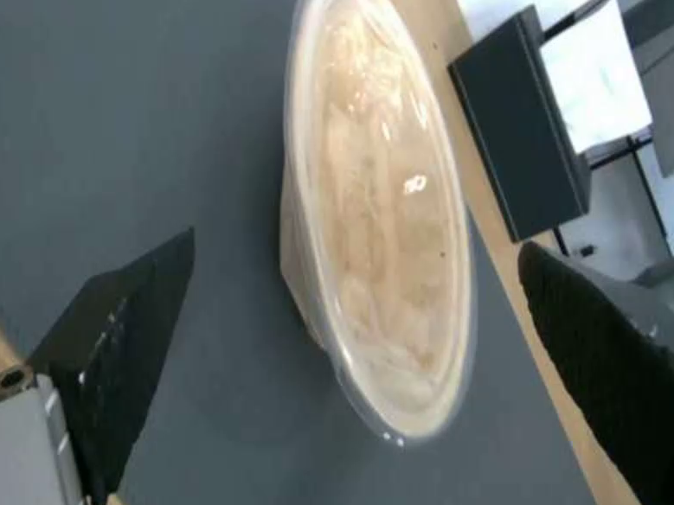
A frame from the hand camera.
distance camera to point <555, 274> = 10.9 cm
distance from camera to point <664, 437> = 7.9 cm
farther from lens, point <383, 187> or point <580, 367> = point <383, 187>
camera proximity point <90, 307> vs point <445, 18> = point <90, 307>
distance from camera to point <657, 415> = 8.1 cm
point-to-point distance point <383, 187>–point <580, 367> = 19.9 cm
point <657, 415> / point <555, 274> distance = 3.4 cm
